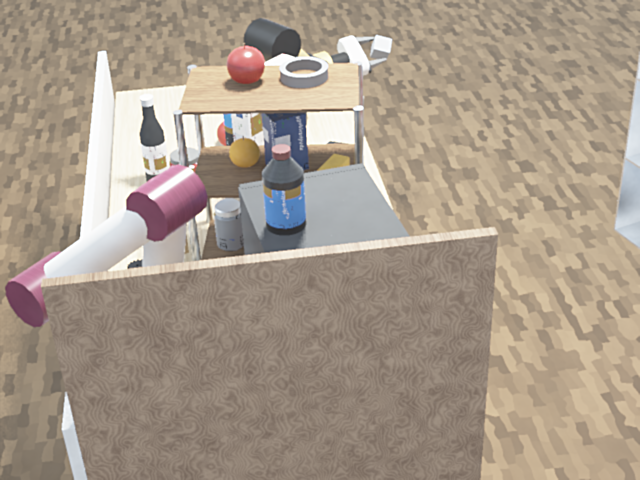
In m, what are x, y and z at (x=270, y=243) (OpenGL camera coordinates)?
(-0.083, -0.006, -1.691)

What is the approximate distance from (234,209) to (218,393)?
0.63 metres

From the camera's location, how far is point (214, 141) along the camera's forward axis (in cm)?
263.9

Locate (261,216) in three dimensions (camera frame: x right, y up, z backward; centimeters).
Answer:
(-10.2, 4.1, -176.3)

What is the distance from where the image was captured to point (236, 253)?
7.191 ft

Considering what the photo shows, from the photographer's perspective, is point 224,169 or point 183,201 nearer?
point 183,201

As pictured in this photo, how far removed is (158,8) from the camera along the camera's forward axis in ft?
16.94

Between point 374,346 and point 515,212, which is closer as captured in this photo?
point 374,346

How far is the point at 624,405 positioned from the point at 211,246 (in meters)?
1.20

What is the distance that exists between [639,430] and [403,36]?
8.666ft

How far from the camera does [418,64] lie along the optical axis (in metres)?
4.47

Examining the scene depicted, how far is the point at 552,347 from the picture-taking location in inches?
111.99

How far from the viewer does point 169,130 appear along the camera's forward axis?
8.859ft

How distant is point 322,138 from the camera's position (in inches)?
103.50

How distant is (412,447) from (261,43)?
119.4 cm

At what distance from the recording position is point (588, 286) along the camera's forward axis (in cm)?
307.3

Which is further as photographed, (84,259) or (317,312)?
(84,259)
